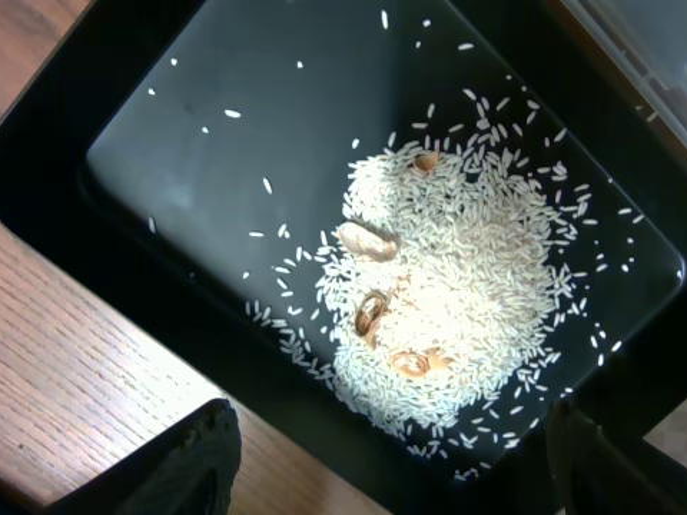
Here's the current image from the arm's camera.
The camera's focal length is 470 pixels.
Query: The black tray at (76, 192) sits on which side of the fingers, left or right?
Result: I'm going with left.
Query: Based on the hand-eye camera, up or down to aim at the black tray at (76, 192)?
Result: Nudge it up.
Query: Quick check: fingertips to the black tray at (76, 192), along the approach axis, how far?
Result: Looks like 0.12 m.
